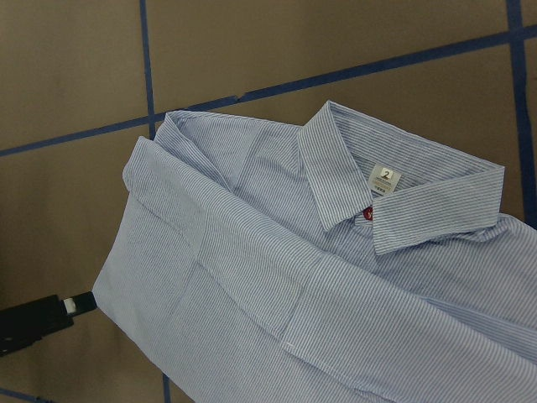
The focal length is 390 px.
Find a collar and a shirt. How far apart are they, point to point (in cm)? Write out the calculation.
Collar: pixel (450, 195), depth ≈ 32.9 cm
Shirt: pixel (248, 274), depth ≈ 40.9 cm
Difference across the image ≈ 19.4 cm
Depth difference = 40.9 - 32.9 = 8.0 cm
Straight-line distance = √(difference across the image² + depth difference²) = √(19.4² + 8.0²) = 21.0 cm
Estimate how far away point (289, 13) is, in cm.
40.1
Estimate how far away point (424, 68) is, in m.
0.343
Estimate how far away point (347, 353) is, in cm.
35.8
